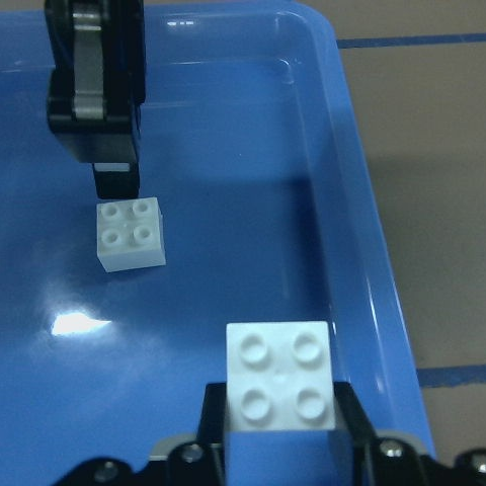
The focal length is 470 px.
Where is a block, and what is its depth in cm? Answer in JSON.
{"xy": [279, 382], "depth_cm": 14.1}
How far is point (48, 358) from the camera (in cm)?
23.1
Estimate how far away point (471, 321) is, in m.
0.242
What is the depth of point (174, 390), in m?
0.224
